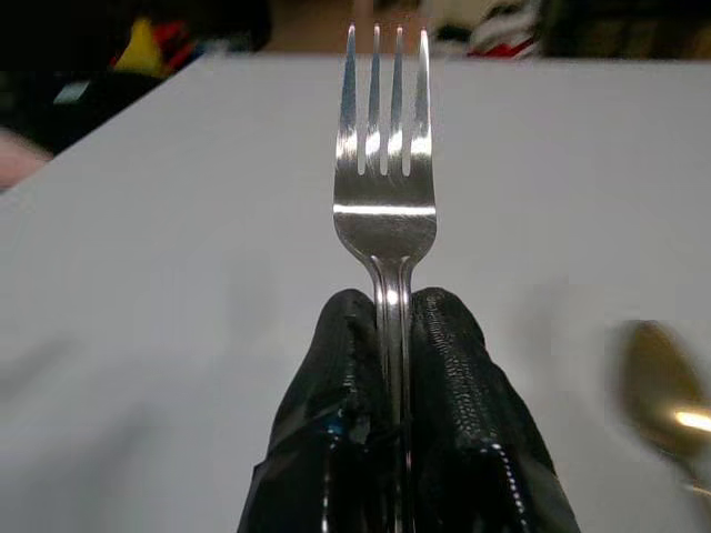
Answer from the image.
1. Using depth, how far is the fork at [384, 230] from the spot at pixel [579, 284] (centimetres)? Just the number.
18.7
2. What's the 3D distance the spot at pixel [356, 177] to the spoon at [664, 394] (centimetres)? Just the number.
16.6
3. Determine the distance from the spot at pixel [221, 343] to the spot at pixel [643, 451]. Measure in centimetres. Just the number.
19.2
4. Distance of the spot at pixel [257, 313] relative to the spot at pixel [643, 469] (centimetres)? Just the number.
18.7
